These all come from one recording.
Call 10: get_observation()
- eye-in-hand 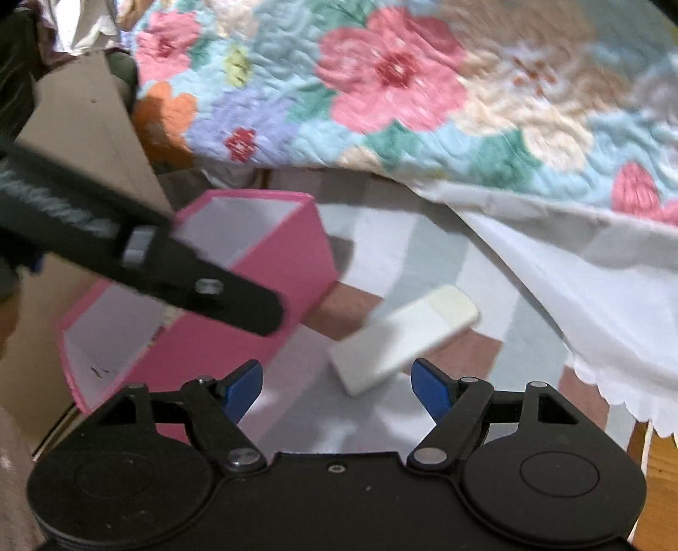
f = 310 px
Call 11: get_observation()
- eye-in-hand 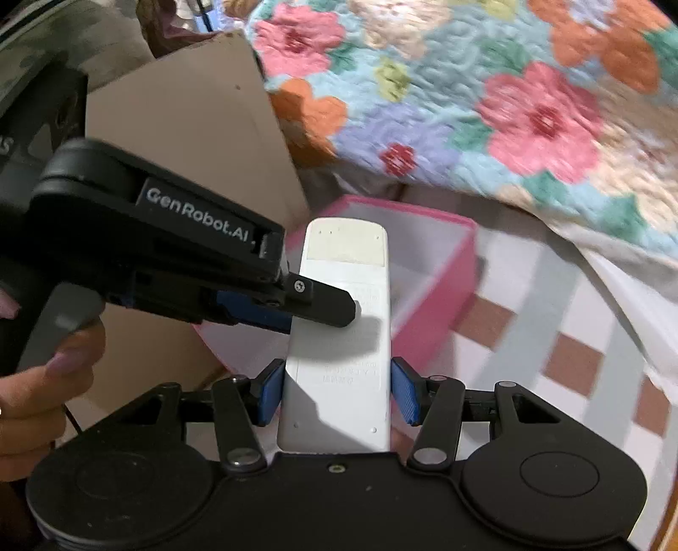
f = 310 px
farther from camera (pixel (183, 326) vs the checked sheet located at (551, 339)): pixel (183, 326)
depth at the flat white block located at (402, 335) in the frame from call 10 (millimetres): 268
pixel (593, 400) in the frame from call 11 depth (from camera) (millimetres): 240
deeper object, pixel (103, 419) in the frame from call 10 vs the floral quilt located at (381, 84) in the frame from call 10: floral quilt located at (381, 84) in the frame from call 10
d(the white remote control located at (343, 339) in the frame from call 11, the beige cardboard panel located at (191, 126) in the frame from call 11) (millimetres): 298
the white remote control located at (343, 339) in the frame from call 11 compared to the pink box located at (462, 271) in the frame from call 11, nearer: white remote control
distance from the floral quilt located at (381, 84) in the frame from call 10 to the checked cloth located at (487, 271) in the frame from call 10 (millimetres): 215
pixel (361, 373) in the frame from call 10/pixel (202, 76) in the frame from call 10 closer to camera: pixel (361, 373) in the frame from call 10
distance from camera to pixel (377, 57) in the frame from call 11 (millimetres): 327
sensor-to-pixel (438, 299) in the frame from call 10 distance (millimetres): 285
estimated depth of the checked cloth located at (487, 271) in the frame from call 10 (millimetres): 291
